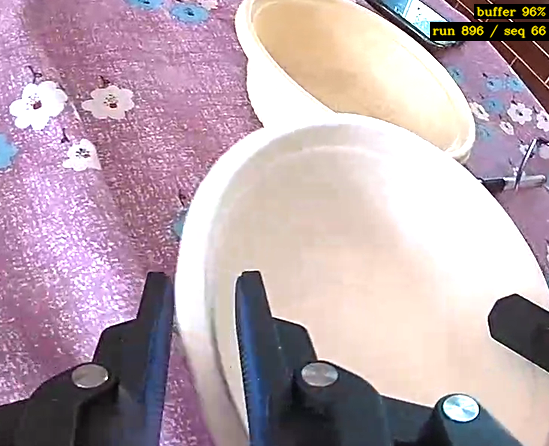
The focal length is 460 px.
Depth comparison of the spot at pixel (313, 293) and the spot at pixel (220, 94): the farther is the spot at pixel (220, 94).
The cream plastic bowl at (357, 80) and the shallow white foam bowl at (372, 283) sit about 16.1cm from each other.
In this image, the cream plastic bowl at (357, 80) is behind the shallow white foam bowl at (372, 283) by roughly 10.9cm.
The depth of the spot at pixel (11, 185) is 15.8cm.
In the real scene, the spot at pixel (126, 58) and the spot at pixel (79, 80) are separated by 3.1cm, point to point.
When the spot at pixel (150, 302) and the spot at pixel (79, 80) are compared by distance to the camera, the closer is the spot at pixel (150, 302).
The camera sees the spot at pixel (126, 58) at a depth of 22.4cm.
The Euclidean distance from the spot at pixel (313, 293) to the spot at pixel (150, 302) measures 8.1cm.
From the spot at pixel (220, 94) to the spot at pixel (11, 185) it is 12.2cm.
